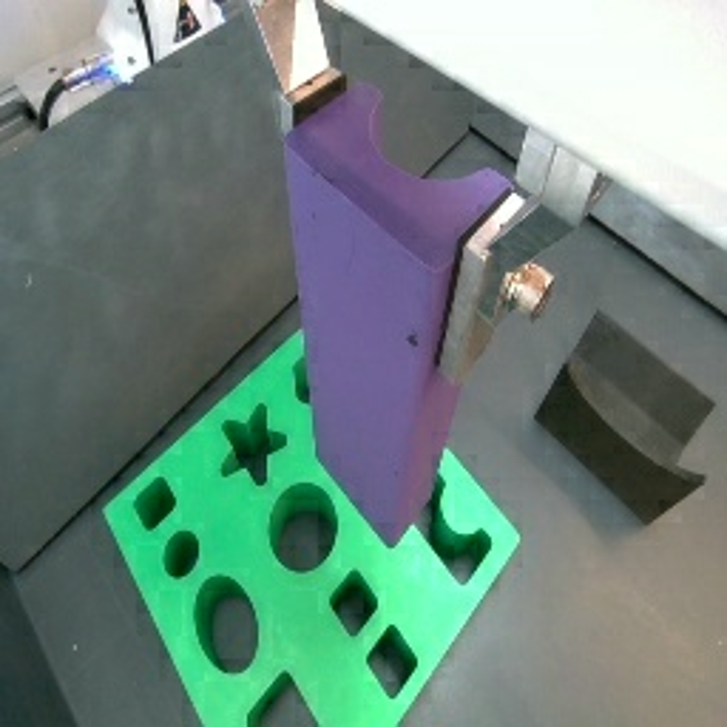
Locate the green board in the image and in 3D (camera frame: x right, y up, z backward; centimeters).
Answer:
(203, 611), at (-11.3, -13.7, -33.0)

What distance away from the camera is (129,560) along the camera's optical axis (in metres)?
0.324

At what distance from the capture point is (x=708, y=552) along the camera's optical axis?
0.385 m

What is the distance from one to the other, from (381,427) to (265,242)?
13.22 inches

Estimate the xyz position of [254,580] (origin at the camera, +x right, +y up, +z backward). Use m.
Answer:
(-0.073, -0.116, -0.320)

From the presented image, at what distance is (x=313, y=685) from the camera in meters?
0.294

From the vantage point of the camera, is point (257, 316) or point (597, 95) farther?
point (257, 316)

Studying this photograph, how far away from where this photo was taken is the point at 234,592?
13.88 inches

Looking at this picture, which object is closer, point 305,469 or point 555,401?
point 305,469

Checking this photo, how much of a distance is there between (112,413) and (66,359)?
5.0 centimetres

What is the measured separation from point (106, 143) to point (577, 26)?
0.400 metres

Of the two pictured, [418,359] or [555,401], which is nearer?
[418,359]

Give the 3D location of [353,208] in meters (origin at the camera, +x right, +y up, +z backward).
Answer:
(0.000, 0.033, -0.122)

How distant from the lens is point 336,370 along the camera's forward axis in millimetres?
177

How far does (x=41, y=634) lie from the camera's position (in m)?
0.348

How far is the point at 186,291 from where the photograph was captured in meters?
0.421

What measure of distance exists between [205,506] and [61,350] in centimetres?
15.6

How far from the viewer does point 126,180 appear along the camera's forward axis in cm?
38.0
